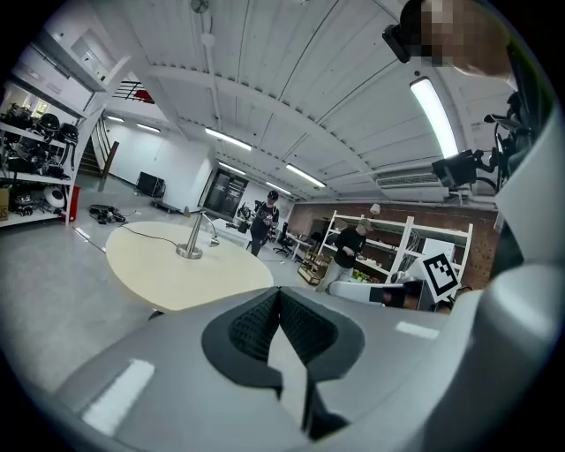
<question>Depth estimate for point 311,124, please. In feet, please. Roughly is fine. Digits only.</question>
<answer>6</answer>
<question>Depth estimate for point 284,153, please. In feet, please. Roughly is fine. Digits only.</question>
<answer>11</answer>
<question>Depth estimate for the lamp @ 191,237, please. In feet, please. Roughly is fine. Digits only.</question>
<answer>2</answer>
<question>Depth estimate for point 215,129, please. In feet, please. Roughly is fine. Digits only.</question>
<answer>10</answer>
<question>Depth estimate for point 261,109, please. In feet, please. Roughly is fine. Digits only.</question>
<answer>7</answer>
<question>Depth estimate for point 260,194, please. In feet, please. Roughly is fine. Digits only.</question>
<answer>17</answer>
<question>depth from camera for point 175,166
In feet, please. Roughly is fine. Digits only.</question>
<answer>12</answer>
<question>how far is point 383,294 from point 261,109 in real life
In feet, please. Roughly is fine. Digits only.</question>
<answer>10</answer>
